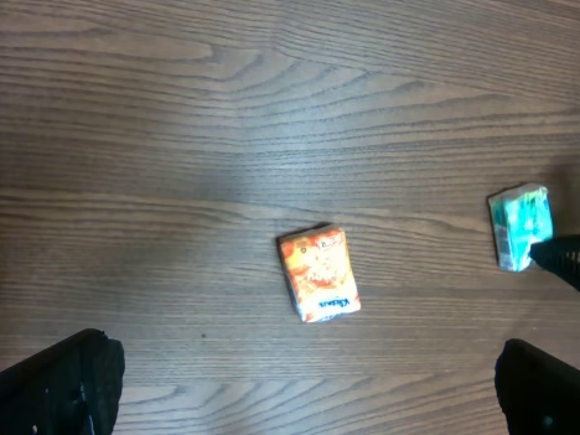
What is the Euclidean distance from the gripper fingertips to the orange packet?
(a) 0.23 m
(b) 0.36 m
a
